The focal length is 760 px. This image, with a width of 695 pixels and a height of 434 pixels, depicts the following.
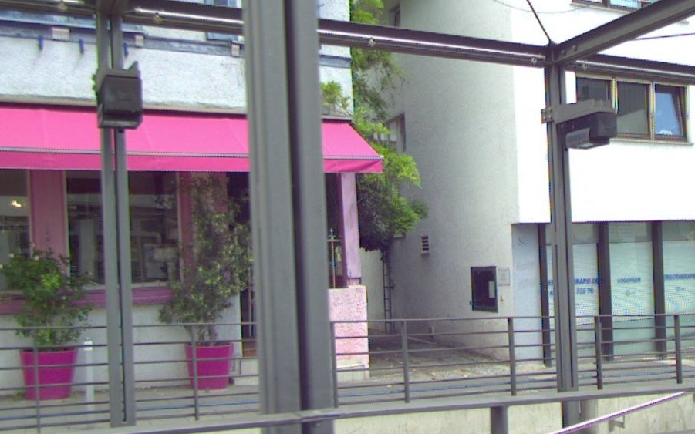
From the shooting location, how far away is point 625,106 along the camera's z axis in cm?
1708

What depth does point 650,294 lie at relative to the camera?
14.7 meters

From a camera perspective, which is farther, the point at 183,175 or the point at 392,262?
the point at 392,262

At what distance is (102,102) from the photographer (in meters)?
3.83

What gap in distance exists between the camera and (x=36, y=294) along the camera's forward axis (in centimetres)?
1027

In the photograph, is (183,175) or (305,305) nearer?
(183,175)

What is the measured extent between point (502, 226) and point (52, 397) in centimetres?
772

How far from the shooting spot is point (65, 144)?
31.3 ft

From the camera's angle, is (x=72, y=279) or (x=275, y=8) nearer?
(x=275, y=8)

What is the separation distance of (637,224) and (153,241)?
9.18 meters

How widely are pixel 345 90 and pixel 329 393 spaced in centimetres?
479

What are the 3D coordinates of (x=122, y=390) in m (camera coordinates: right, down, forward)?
(-2.94, 2.22, 10.42)

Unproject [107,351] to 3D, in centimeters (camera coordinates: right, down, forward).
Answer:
(-125, 69, 416)

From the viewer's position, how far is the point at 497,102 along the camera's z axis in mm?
13754

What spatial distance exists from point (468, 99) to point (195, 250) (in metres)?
6.35

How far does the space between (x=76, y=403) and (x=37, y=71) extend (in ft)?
14.1

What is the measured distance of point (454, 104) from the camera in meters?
15.3

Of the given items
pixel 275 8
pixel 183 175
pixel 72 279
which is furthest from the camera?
pixel 72 279

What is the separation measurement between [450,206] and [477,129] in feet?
6.01

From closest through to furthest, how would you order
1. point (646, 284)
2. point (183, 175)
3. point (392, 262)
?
point (183, 175)
point (646, 284)
point (392, 262)

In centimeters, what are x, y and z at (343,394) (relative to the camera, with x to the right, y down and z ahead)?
(-4, 225, 999)

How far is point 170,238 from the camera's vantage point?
1215cm

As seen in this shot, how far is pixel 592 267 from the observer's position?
1426 centimetres
